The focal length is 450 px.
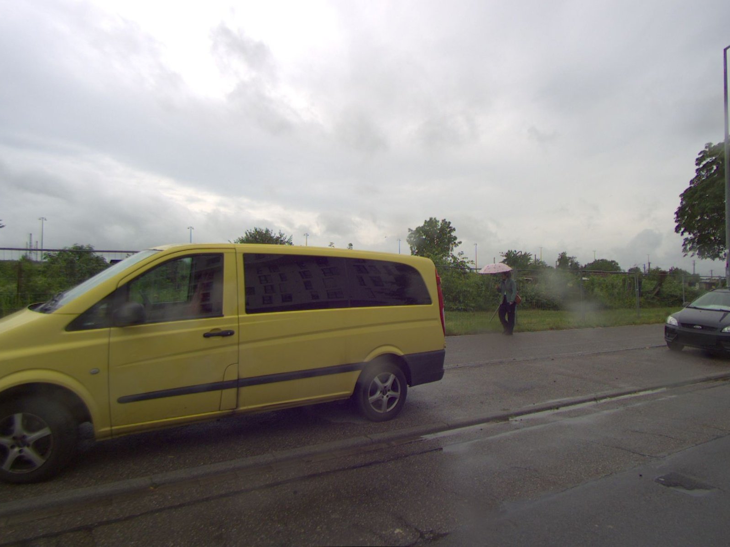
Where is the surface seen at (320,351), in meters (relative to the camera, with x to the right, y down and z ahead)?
(-0.46, 0.76, 4.57)

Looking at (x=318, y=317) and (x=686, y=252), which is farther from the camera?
(x=686, y=252)

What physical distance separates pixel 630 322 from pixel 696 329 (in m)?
7.21

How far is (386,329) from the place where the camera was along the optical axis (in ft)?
16.5

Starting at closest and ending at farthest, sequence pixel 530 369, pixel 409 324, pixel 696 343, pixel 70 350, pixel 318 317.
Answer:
pixel 70 350
pixel 318 317
pixel 409 324
pixel 530 369
pixel 696 343

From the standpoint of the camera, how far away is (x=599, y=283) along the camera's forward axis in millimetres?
31502

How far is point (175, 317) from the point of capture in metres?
3.92

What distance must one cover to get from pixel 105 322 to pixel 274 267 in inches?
59.8

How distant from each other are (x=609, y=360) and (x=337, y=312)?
685 centimetres

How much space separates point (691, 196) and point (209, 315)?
50.6 m

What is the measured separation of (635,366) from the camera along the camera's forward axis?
8409 mm

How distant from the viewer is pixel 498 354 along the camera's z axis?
30.3 ft

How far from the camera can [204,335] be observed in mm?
3992

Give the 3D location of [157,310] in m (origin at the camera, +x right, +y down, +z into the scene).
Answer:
(-1.78, 0.31, 3.87)

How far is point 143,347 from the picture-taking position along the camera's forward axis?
3750 millimetres

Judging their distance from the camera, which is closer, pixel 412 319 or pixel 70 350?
pixel 70 350

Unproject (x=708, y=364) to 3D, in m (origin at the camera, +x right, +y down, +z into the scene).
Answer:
(6.76, 1.73, 8.78)

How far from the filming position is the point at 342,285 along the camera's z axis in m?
4.78

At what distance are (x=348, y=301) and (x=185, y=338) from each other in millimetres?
1656

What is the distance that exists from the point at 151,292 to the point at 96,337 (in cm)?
53

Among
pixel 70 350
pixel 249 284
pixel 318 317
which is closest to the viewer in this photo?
pixel 70 350

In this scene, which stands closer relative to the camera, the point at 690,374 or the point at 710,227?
the point at 690,374

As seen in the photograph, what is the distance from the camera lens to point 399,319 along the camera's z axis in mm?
5142
